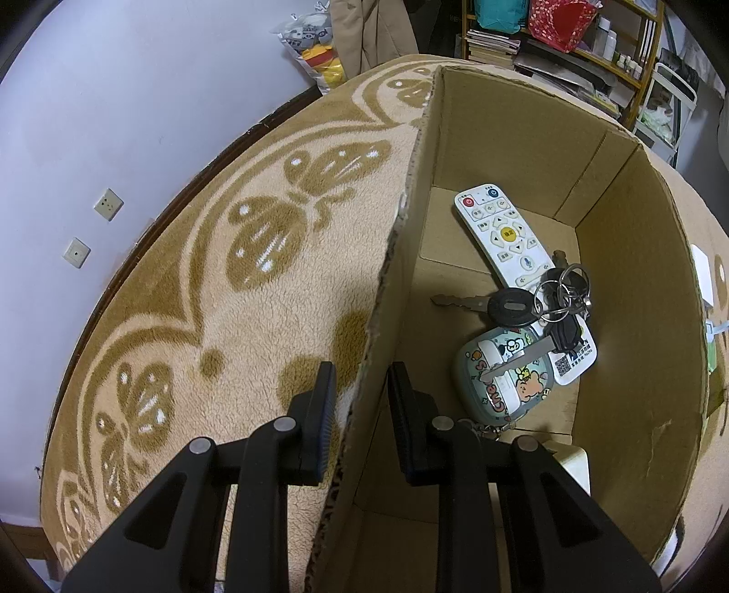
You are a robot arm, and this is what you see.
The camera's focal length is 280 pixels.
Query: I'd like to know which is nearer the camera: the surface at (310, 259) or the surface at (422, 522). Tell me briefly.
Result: Should be the surface at (422, 522).
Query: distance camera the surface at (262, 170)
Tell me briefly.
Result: 27.3 centimeters.
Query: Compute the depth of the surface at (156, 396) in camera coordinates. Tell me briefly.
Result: It's roughly 18.7 centimeters from the lens.
